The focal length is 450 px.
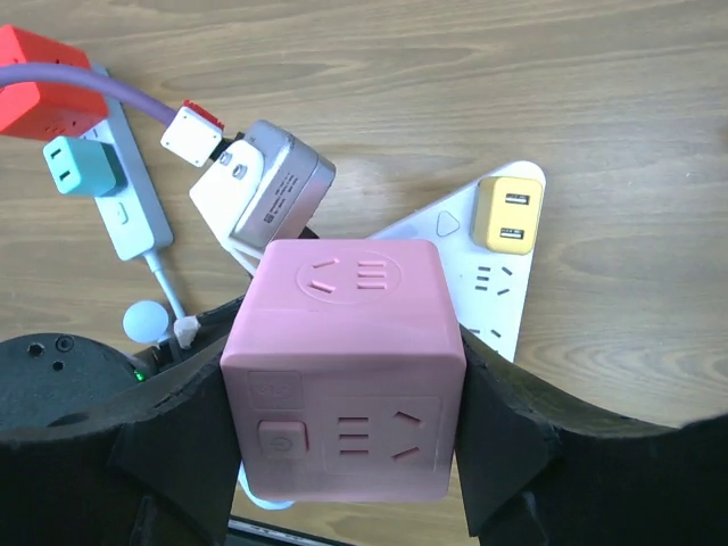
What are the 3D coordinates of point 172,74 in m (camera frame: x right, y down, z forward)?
(-0.164, -0.171, 0.378)

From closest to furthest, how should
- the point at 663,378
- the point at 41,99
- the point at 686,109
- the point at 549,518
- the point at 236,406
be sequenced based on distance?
the point at 549,518 → the point at 236,406 → the point at 686,109 → the point at 663,378 → the point at 41,99

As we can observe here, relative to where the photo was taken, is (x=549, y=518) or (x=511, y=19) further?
(x=511, y=19)

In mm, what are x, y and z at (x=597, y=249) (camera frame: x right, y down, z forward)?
(152, -18, 294)

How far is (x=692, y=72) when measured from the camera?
26.5 cm

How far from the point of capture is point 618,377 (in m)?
0.30

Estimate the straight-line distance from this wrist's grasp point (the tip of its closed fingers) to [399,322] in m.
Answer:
0.05

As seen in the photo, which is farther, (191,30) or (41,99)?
(191,30)

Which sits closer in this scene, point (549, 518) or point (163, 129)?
point (549, 518)

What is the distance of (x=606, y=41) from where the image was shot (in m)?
0.28

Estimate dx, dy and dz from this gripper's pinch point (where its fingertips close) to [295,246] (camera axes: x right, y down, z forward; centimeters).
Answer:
(-1.7, -2.9, -0.8)

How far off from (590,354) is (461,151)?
165mm

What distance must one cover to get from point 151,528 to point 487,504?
0.07 m

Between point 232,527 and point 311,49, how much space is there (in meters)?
0.43

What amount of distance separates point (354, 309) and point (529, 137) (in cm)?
24.0

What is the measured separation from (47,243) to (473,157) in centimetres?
42.4

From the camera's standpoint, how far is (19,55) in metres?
0.31

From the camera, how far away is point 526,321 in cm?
31.4

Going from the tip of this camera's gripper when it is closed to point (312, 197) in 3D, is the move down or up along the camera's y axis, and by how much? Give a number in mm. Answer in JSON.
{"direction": "up", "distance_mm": 53}

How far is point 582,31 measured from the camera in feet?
0.92

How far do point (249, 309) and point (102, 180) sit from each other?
0.31 meters

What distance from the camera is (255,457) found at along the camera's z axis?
0.11 m

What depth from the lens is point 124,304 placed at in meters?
0.43

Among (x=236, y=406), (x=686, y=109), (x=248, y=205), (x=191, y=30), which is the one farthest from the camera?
(x=191, y=30)

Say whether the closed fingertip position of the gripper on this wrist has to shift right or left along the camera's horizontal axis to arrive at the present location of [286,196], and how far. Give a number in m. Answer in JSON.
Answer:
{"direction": "left", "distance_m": 0.028}

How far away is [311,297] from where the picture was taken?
116 millimetres

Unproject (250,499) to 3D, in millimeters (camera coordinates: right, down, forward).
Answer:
(-107, 207, 413)
